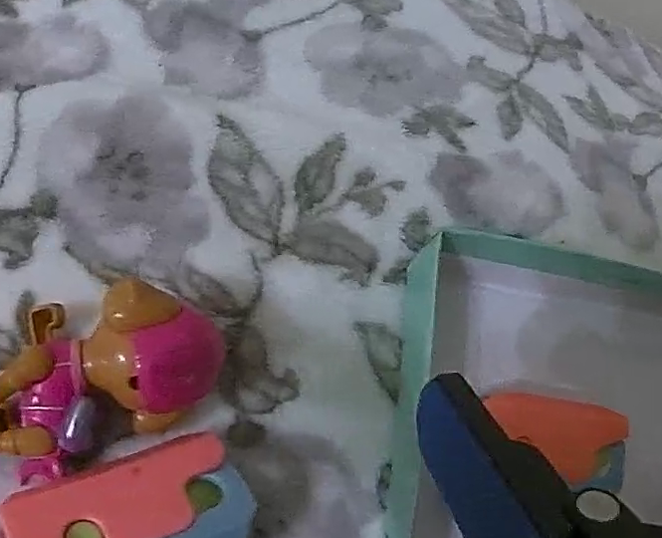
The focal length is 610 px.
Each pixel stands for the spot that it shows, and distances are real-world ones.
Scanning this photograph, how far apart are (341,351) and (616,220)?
0.161 metres

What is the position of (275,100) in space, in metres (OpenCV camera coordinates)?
(-0.023, -0.071, 0.253)

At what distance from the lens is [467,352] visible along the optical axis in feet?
0.753

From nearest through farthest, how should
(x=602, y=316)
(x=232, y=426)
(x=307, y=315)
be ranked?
(x=232, y=426), (x=307, y=315), (x=602, y=316)

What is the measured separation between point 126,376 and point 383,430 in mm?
94

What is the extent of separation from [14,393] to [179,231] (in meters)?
0.085

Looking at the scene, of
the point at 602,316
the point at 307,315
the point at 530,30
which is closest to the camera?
the point at 307,315

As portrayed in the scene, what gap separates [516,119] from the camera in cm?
28.8

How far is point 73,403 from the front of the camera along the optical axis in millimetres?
162

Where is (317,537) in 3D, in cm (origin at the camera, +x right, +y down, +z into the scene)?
(-0.1, 9.0, 19.2)

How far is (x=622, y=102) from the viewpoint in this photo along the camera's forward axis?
0.321 metres

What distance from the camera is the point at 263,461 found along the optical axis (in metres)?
0.196

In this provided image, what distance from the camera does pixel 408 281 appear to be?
0.232 metres

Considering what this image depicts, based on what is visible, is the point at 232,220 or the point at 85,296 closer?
the point at 85,296

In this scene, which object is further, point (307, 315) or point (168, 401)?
point (307, 315)

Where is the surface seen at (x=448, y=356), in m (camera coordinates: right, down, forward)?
(0.045, 0.033, 0.227)

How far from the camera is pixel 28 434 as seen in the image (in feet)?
0.521

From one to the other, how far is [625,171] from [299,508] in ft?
0.770

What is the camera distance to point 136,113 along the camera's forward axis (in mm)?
230

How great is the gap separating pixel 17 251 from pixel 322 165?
0.403 ft

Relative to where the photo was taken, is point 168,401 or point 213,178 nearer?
point 168,401

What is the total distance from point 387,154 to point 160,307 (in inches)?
4.96

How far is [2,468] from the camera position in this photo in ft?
0.557
